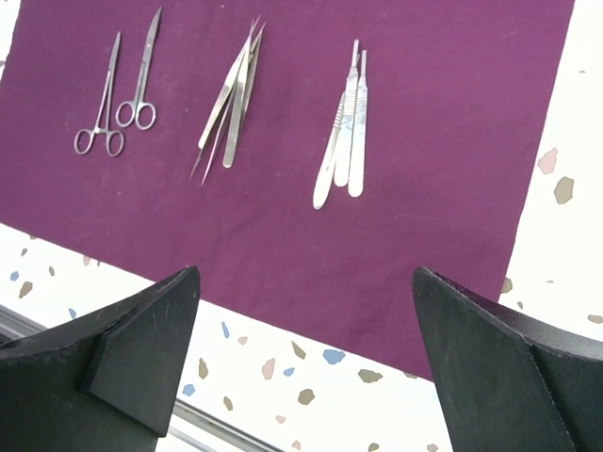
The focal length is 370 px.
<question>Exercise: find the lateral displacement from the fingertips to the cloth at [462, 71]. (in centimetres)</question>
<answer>My estimate is 12.0 centimetres to the right.</answer>
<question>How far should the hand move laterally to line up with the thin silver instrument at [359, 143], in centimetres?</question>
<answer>From here, 4.3 centimetres to the right.</answer>
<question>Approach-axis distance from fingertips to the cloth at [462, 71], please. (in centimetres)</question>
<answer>19.7 centimetres or so.</answer>
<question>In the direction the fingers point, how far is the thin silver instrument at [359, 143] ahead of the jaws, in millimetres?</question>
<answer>Around 171 millimetres to go.</answer>
